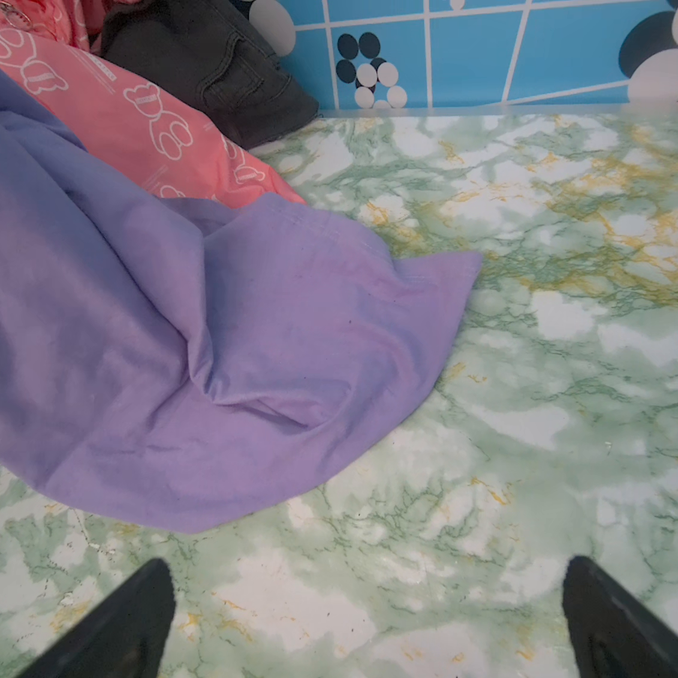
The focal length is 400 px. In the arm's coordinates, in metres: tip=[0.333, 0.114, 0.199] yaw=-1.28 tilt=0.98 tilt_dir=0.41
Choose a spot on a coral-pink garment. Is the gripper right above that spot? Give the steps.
Coral-pink garment: at (131, 123)
Going straight down, the gripper lands at: (410, 582)
Offset right in the image ≈ -0.232 m
Offset up in the image ≈ 0.360 m
Image right, in the arm's axes = (cos(yaw), sin(yaw)) = (cos(-1.28), sin(-1.28)) = (0.287, -0.958)
Image up, in the arm's axes = (-sin(yaw), cos(yaw)) = (0.958, 0.287)
Move = offset right × image right + offset up × image up = -0.232 × (0.287, -0.958) + 0.360 × (0.958, 0.287) = (0.278, 0.326) m
Target = tip + move = (0.333, 0.114) + (0.278, 0.326) = (0.611, 0.440) m
Length of the move = √(0.278² + 0.326²) = 0.428 m
Lined up (within 0.02 m)? 0.428 ≥ 0.02, so no
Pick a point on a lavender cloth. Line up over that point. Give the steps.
Lavender cloth: at (175, 355)
Going straight down, the gripper lands at: (410, 582)
Offset right in the image ≈ -0.170 m
Offset up in the image ≈ 0.148 m
Image right, in the arm's axes = (cos(yaw), sin(yaw)) = (cos(-1.28), sin(-1.28)) = (0.287, -0.958)
Image up, in the arm's axes = (-sin(yaw), cos(yaw)) = (0.958, 0.287)
Move = offset right × image right + offset up × image up = -0.170 × (0.287, -0.958) + 0.148 × (0.958, 0.287) = (0.093, 0.205) m
Target = tip + move = (0.333, 0.114) + (0.093, 0.205) = (0.426, 0.319) m
Length of the move = √(0.093² + 0.205²) = 0.225 m
Lined up to begin with (within 0.02 m)? 0.225 ≥ 0.02, so no
